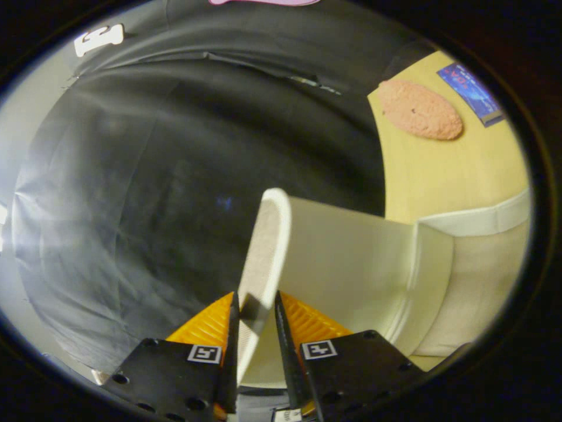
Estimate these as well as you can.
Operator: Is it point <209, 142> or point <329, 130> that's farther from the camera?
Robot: Point <329, 130>, I'd say.
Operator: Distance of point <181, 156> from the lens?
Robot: Approximately 0.392 metres.
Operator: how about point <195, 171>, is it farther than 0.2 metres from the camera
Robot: yes
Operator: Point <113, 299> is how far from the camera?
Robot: Its depth is about 0.313 metres.
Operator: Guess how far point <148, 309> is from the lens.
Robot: The depth is 0.343 metres.
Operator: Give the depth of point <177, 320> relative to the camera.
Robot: Roughly 0.361 metres.
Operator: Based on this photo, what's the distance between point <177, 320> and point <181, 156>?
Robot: Around 0.474 metres.
